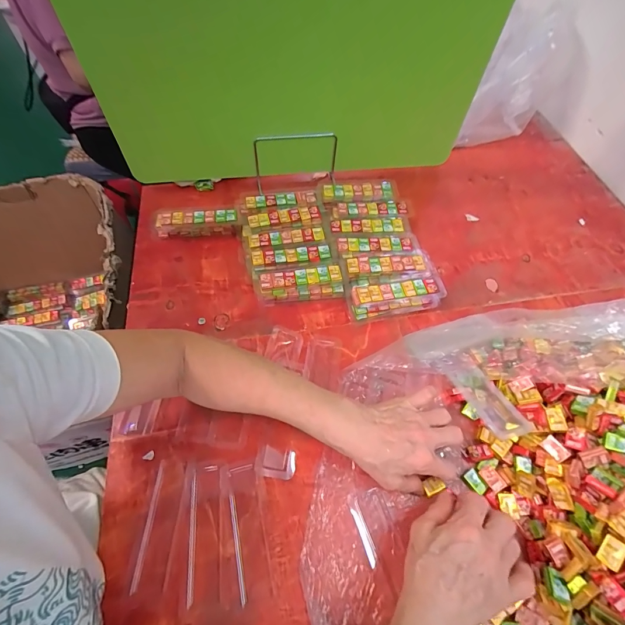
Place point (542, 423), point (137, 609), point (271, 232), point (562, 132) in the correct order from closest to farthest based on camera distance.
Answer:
point (137, 609)
point (542, 423)
point (271, 232)
point (562, 132)

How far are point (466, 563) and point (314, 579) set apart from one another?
152mm

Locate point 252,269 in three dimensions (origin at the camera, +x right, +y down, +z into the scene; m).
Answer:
(-0.091, -0.065, 0.513)

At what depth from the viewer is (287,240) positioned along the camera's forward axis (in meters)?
0.539

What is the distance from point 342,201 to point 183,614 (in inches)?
22.73

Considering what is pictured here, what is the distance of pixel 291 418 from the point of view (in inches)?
13.75

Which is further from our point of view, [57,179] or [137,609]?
[57,179]

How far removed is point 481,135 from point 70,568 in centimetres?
94.6

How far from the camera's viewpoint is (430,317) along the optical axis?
0.513 metres

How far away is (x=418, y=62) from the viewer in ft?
1.900

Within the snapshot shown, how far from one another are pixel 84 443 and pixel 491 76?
1260mm

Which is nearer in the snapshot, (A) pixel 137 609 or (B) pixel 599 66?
(A) pixel 137 609

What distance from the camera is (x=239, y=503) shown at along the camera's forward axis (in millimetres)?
373

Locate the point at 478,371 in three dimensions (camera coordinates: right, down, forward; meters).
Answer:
(0.220, 0.079, 0.447)

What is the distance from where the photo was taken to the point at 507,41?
70.3 cm

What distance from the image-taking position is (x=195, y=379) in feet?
1.120

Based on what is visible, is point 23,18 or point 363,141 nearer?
point 363,141

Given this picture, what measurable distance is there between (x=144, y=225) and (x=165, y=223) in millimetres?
51

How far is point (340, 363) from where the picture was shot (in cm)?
46.7

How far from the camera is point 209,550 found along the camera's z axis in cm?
35.1

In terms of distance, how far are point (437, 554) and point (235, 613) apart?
0.202 metres

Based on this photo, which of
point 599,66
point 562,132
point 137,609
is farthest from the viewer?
point 562,132

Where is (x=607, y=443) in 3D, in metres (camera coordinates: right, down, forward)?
(0.312, 0.138, 0.356)
